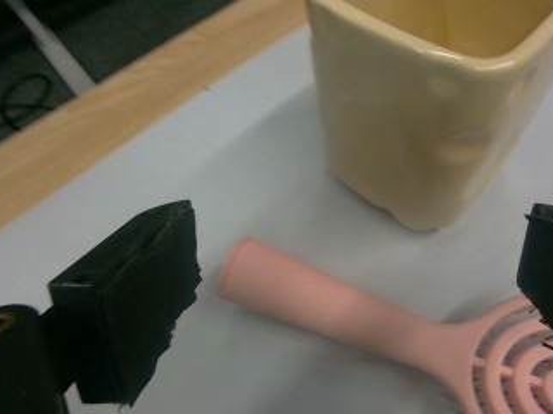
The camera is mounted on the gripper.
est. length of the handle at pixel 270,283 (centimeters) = 8.5
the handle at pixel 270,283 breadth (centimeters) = 2.4
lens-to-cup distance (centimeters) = 10.7
